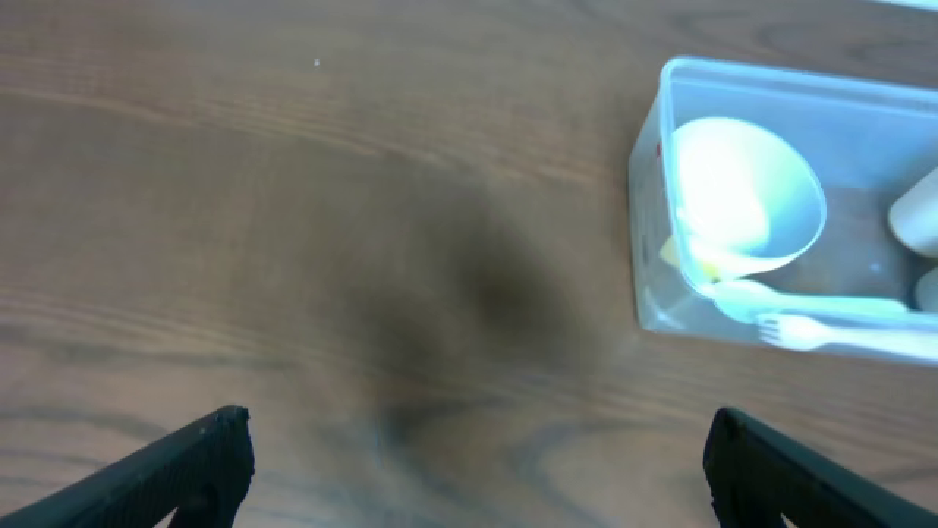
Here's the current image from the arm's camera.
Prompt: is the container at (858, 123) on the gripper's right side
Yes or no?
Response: yes

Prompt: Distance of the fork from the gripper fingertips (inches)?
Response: Looks like 11.9 inches.

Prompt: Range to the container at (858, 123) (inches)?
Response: I'd say 14.3 inches.

